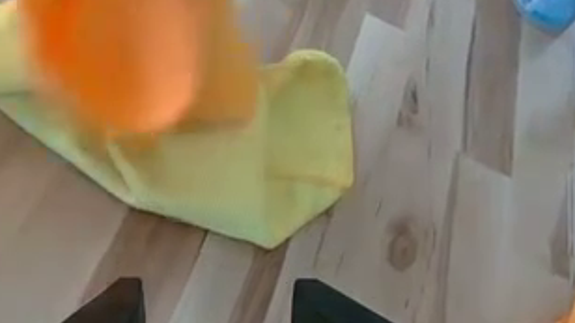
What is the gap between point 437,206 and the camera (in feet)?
1.349

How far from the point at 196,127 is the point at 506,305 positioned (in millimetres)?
214

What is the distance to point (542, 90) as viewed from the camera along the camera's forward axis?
1.764 ft

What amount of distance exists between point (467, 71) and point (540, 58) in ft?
0.295

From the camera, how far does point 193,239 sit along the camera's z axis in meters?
0.322

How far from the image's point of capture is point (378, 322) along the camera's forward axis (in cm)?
9.0

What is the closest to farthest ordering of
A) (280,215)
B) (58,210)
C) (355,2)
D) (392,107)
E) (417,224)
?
(58,210)
(280,215)
(417,224)
(392,107)
(355,2)

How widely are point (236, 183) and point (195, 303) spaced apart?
0.068 meters

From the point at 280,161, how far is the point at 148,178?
93 mm

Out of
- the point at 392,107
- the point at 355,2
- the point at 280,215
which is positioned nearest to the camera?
the point at 280,215

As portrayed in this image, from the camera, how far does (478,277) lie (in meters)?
0.390

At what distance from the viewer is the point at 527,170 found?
46.9cm

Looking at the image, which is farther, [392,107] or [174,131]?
[392,107]

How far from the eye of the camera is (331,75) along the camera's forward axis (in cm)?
41.7

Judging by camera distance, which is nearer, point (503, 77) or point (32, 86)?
point (32, 86)

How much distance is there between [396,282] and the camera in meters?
0.361

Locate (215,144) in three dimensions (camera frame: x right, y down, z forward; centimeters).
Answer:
(-4.1, -0.9, 33.8)

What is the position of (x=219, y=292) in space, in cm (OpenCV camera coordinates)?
(-3.6, 6.8, 31.0)

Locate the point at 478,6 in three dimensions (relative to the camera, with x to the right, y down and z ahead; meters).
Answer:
(0.162, -0.134, 0.579)

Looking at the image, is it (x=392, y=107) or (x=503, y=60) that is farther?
(x=503, y=60)

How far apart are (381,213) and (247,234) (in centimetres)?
10.0

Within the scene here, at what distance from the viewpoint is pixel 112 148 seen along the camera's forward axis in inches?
12.28
